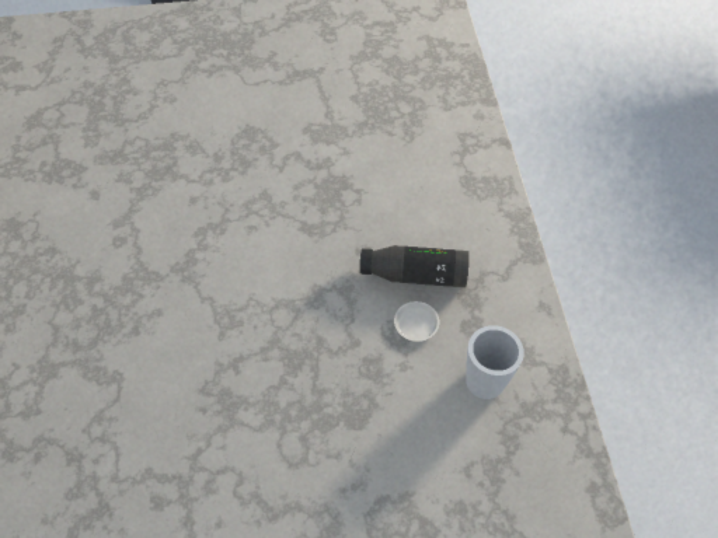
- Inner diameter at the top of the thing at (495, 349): 1.7 inches
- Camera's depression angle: 57 deg
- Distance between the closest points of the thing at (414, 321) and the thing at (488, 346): 2.0 inches
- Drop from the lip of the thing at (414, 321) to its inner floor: 0.2 inches
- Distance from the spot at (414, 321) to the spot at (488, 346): 3.8 inches
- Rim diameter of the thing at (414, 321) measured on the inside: 1.8 inches
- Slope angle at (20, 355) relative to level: 0 deg
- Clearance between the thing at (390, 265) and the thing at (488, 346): 3.3 inches
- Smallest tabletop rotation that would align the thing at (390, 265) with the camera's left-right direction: 6 deg
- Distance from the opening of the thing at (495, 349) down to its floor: 2.9 inches
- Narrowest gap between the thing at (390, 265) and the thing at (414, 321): 0.8 inches
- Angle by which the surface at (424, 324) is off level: 0 deg
